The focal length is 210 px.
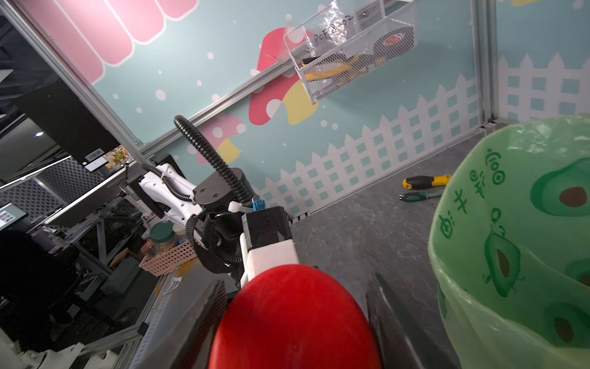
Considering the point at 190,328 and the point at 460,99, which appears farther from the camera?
the point at 460,99

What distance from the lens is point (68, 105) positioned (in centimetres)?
64.4

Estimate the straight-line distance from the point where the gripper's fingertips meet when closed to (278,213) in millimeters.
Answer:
62

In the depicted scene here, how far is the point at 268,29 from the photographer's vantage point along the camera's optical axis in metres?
0.539

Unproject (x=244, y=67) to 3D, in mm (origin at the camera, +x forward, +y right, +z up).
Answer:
(572, -128, 287)

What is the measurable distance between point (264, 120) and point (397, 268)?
1.646 feet

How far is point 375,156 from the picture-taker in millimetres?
713

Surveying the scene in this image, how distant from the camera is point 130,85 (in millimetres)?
575

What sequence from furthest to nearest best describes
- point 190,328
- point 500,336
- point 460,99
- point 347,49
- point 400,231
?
point 460,99 > point 400,231 > point 347,49 > point 500,336 > point 190,328

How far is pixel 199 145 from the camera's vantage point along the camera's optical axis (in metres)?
0.180

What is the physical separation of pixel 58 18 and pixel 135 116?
0.251 meters

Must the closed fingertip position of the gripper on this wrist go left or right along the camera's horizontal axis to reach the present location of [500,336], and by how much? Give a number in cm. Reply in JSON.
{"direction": "right", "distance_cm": 11.6}

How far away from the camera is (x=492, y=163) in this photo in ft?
0.727

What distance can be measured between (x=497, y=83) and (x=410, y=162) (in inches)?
11.88

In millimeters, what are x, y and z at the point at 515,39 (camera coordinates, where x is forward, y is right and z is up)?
(511, 561, 322)

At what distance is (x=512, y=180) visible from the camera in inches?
8.73

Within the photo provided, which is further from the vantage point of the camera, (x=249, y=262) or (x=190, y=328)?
(x=249, y=262)

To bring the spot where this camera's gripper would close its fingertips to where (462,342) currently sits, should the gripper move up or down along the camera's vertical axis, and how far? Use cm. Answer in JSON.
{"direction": "down", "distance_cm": 7.0}

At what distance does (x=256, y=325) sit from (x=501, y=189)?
290 mm

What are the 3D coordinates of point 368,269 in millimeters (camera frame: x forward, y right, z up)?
(457, 175, -188)

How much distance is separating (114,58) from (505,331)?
2.692 ft

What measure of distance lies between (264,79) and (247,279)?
21.09 inches

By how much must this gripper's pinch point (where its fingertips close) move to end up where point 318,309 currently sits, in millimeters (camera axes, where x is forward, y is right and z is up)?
(-25, 9, 9)

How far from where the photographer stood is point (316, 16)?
49.3cm

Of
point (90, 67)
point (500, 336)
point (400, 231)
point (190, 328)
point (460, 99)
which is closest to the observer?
point (190, 328)

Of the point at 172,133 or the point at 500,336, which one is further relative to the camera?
the point at 172,133

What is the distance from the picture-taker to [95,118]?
0.690m
